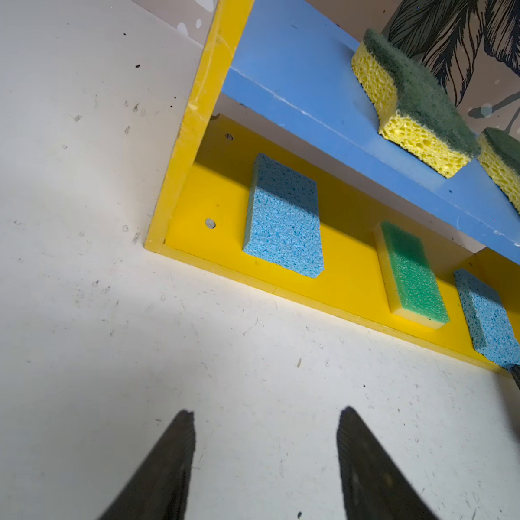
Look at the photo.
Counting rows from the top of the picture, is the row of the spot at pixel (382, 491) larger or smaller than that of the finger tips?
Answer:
Larger.
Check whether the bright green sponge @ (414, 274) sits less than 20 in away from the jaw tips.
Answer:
Yes.
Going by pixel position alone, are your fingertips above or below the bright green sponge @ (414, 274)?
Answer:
Below.
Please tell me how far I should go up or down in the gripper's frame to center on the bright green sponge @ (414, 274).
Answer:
3.2 in down.
